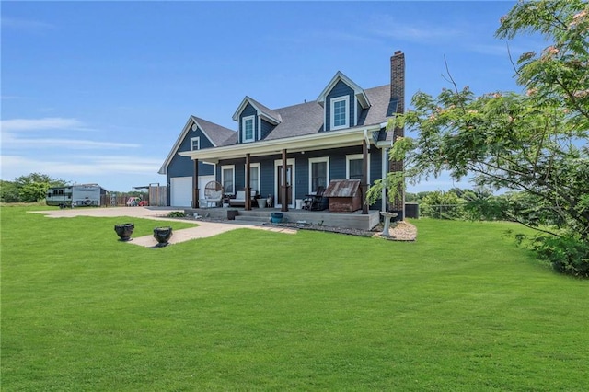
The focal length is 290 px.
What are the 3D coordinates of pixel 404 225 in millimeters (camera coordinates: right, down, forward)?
(4655, 1266, 12406)

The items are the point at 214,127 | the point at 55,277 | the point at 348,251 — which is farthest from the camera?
the point at 214,127

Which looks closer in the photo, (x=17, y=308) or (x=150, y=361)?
(x=150, y=361)

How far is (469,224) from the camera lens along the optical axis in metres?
13.2

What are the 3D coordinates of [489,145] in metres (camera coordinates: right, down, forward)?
(2.87, -0.74, 4.33)

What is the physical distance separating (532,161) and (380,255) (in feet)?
13.3

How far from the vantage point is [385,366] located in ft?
8.50

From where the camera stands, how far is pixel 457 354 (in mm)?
2764

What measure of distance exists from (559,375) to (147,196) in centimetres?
3143

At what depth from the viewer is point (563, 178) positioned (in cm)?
504

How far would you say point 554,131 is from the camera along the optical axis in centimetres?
467

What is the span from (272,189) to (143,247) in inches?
336

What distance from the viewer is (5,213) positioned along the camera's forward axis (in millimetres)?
16422

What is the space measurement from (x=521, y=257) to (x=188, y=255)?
355 inches

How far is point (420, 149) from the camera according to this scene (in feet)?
18.1

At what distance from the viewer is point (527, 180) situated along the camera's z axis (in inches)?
203

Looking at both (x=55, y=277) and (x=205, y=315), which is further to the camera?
(x=55, y=277)

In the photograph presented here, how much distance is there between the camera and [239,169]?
18.0 meters

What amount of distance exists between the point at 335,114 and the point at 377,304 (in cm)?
1200

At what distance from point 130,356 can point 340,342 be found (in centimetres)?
209

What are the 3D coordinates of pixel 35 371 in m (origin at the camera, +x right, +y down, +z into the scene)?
(-2.35, 1.59, 2.66)

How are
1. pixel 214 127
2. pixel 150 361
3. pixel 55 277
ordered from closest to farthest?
pixel 150 361, pixel 55 277, pixel 214 127

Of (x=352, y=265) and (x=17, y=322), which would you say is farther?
(x=352, y=265)
